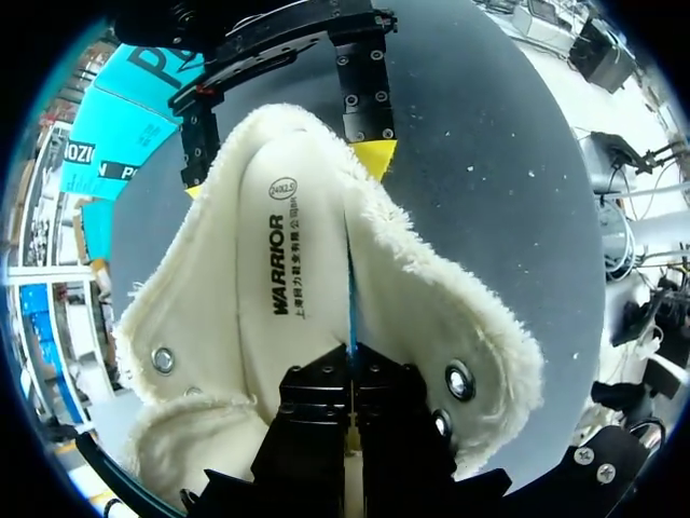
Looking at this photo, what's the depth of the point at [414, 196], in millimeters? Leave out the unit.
118
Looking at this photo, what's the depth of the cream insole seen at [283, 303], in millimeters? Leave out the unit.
103
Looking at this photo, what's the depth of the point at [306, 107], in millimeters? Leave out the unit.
131
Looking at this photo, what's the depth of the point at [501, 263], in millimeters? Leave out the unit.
107
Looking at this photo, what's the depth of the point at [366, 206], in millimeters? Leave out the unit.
82
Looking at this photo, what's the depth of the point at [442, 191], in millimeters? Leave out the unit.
114
